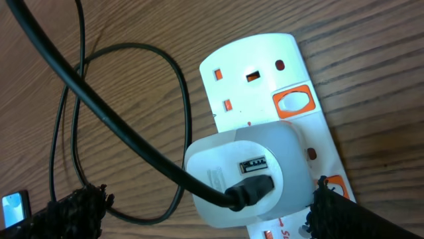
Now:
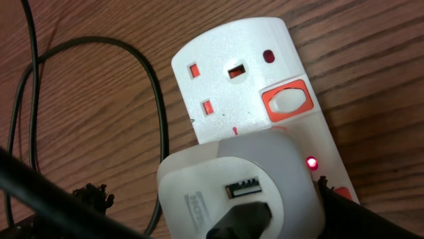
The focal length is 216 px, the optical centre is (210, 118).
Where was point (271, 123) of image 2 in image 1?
[279, 119]
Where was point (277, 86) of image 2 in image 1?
[286, 89]
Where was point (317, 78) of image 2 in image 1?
[321, 84]
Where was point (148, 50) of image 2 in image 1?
[178, 56]
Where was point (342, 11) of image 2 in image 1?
[344, 29]
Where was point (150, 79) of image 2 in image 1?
[178, 81]
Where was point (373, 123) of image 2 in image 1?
[368, 124]
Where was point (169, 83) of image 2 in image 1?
[195, 84]
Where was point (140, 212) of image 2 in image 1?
[164, 195]
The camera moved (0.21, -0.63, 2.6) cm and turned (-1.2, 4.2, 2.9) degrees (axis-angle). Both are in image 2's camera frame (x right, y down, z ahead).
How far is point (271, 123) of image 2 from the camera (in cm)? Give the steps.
Same point in image 1: (279, 119)
Lens distortion: small
Without the rotation = (279, 119) rotated by (1.2, -4.2, -2.9) degrees = (262, 111)
Disparity in y = 111 - 123 = -12 px
Pixels from centre = 111 - 118 = -7 px
Depth = (focal length × move down - pixels from centre × move ahead) / disparity = (216 × (-0.63) - (-7) × 2.6) / (-12) = (-136.08 - (-18.2)) / (-12) = -117.88 / (-12) = 9.8 cm
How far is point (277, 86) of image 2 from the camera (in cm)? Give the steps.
Same point in image 1: (286, 89)
Lens distortion: small
Without the rotation = (286, 89) rotated by (1.2, -4.2, -2.9) degrees = (267, 82)
Disparity in x = 267 - 277 = -10 px
Pixels from centre = 267 - 210 = 57 px
Depth = (focal length × move right - pixels from centre × move ahead) / disparity = (216 × 0.21 - 57 × 2.6) / (-10) = (45.36 - 148.2) / (-10) = -102.84 / (-10) = 10.3 cm
